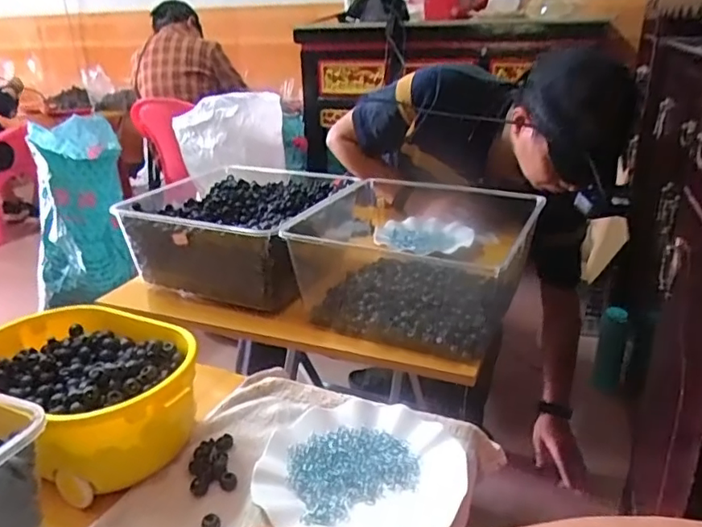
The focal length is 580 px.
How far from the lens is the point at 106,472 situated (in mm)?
506

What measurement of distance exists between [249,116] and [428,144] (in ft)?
1.989

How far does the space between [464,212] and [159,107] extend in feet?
4.195

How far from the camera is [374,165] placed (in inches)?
47.92

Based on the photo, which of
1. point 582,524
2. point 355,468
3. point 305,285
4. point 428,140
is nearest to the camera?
point 582,524

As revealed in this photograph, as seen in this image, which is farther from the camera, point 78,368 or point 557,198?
point 557,198

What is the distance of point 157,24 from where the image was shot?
2122 mm

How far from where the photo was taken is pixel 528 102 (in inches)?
37.62

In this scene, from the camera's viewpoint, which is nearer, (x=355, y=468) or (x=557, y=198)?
(x=355, y=468)

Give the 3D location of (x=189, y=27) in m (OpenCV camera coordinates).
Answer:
(-0.577, -0.842, 2.061)

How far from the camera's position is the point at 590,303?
162.0 cm

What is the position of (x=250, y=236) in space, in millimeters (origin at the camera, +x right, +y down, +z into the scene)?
(-134, -36, 771)

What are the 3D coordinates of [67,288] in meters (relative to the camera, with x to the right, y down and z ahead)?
(-0.815, 0.070, 1.656)

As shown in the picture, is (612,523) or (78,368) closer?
(612,523)

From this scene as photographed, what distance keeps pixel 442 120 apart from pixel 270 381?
0.631 meters

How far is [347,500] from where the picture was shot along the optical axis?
50.3 centimetres

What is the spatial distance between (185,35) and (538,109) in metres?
1.553

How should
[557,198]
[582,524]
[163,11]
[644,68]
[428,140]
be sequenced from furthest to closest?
1. [163,11]
2. [644,68]
3. [428,140]
4. [557,198]
5. [582,524]

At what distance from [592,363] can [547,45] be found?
3.106ft

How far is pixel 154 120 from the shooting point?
6.812 feet

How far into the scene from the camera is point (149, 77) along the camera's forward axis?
2100mm

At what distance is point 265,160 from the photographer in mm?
1592

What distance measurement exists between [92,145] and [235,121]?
1.717 ft
